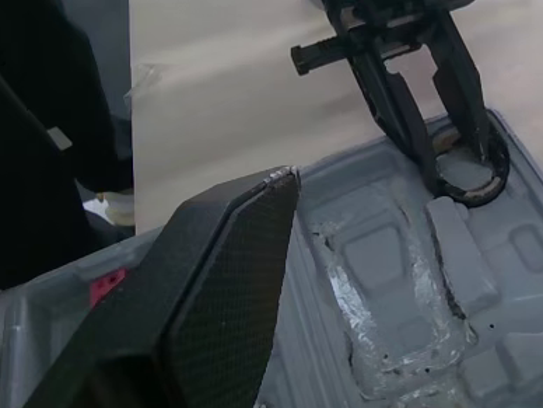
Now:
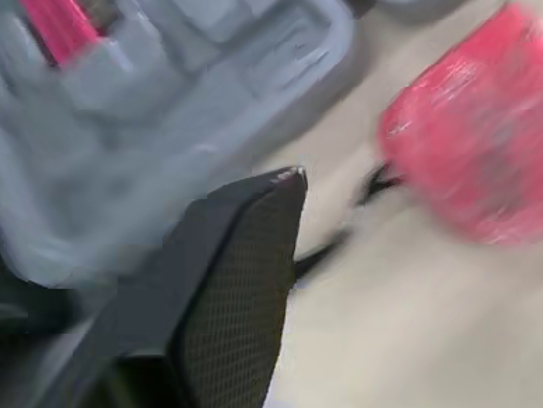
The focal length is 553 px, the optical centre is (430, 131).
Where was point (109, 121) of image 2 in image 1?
out of view
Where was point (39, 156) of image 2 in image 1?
out of view
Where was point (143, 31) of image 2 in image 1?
out of view
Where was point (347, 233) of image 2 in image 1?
out of view
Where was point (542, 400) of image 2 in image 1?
out of view
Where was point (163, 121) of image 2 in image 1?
out of view
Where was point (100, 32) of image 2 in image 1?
out of view
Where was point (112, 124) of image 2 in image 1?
out of view
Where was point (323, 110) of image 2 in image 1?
out of view
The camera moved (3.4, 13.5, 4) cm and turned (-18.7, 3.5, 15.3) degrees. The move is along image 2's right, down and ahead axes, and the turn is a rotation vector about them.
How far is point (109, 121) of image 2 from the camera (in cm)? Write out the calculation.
Same point in image 1: out of view, so can't triangulate
Depth by eye: about 18.3 cm
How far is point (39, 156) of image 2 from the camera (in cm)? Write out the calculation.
Same point in image 1: out of view, so can't triangulate
Depth by eye: about 17.8 cm
